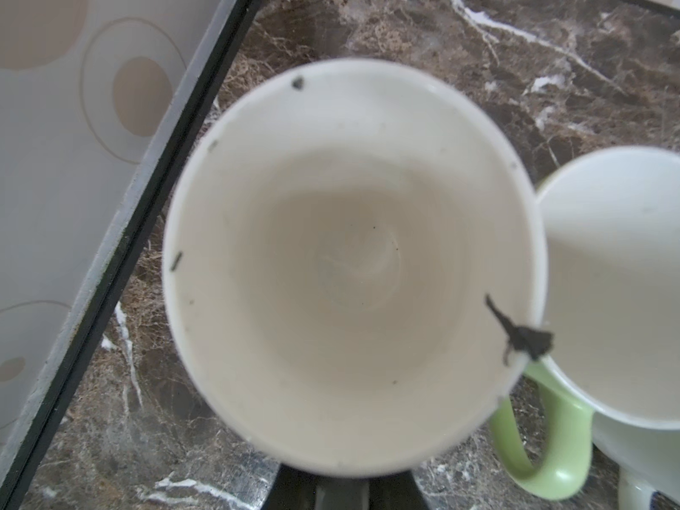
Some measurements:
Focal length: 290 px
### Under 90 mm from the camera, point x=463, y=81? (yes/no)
No

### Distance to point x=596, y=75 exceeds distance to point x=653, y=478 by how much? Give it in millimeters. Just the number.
73

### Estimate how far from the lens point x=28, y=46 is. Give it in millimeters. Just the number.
163

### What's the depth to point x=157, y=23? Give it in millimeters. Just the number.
227

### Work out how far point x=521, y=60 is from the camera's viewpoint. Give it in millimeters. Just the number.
212

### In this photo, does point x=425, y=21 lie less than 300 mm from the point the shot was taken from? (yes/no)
Yes

